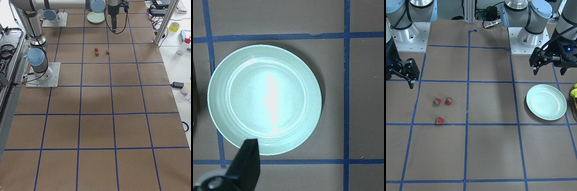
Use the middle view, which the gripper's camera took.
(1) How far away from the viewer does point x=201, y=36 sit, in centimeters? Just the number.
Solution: 46.0
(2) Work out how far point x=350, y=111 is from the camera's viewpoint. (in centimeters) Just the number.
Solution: 45.8
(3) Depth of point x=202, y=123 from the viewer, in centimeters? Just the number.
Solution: 50.4
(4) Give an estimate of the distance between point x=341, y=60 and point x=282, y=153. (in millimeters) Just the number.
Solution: 212
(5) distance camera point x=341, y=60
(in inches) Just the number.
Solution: 17.1
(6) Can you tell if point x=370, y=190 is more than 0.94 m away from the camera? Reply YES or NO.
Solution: NO
